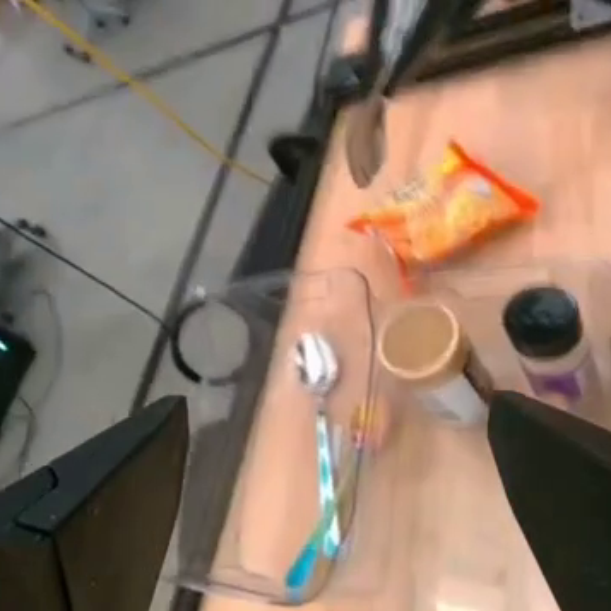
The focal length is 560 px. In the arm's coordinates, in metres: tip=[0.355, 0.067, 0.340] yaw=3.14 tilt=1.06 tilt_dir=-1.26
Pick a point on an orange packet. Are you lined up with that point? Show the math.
Orange packet: pixel (442, 204)
Going straight down, the gripper lands: below the image
Offset right in the image ≈ -0.003 m
Offset up in the image ≈ 0.332 m
Image right, in the arm's axes = (cos(yaw), sin(yaw)) = (cos(3.14), sin(3.14)) = (-1.000, 0.002)
Image up, in the arm's axes = (-sin(yaw), cos(yaw)) = (-0.002, -1.000)
Move = offset right × image right + offset up × image up = -0.003 × (-1.000, 0.002) + 0.332 × (-0.002, -1.000) = (0.002, -0.332) m
Goal = tip + move = (0.355, 0.067) + (0.002, -0.332) = (0.357, -0.265) m
Length of the move = √(0.002² + (-0.332)²) = 0.332 m
Lined up (within 0.02 m)? 0.332 ≥ 0.02, so no
